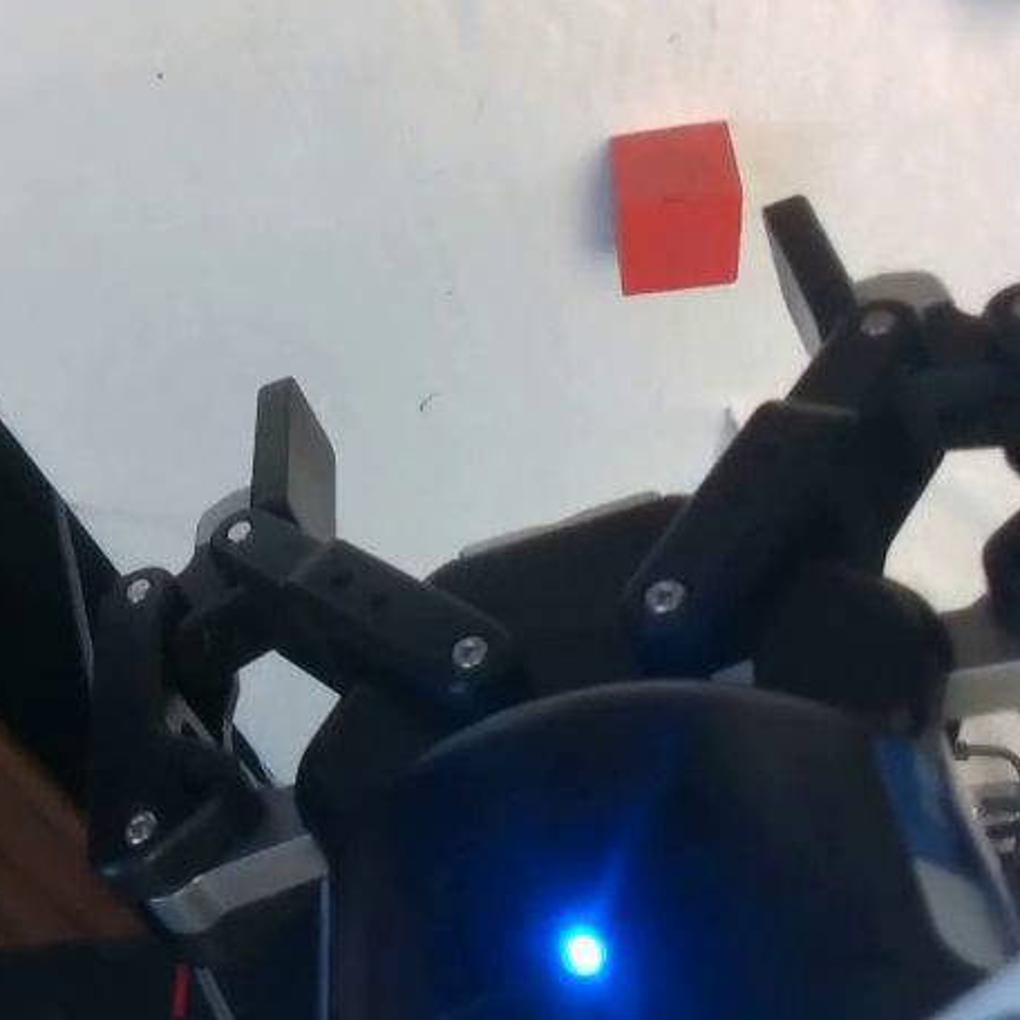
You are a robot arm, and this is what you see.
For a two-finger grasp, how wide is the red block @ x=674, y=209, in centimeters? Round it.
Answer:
5 cm
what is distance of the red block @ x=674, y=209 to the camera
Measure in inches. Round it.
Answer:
22 in
